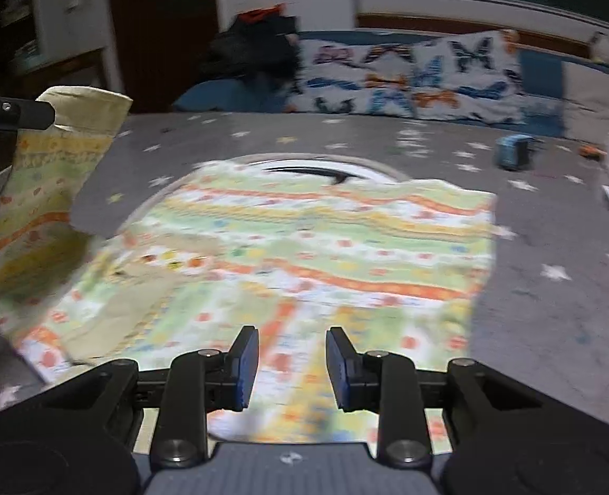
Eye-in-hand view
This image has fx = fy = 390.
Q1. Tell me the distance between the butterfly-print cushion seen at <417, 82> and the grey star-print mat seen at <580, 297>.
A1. 1715 millimeters.

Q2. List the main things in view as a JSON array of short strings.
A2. ["patterned cloth", "star-print tablecloth", "butterfly-print cushions", "small blue object", "dark bundle of fabric", "black gripper"]

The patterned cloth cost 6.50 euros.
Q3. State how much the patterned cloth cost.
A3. The patterned cloth cost 6.50 euros.

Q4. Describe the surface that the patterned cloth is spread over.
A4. It is a grey surface with a pattern of white stars.

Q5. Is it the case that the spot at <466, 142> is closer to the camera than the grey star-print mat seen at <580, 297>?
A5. No.

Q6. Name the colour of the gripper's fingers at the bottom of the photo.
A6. Black

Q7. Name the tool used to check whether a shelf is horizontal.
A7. A spirit level

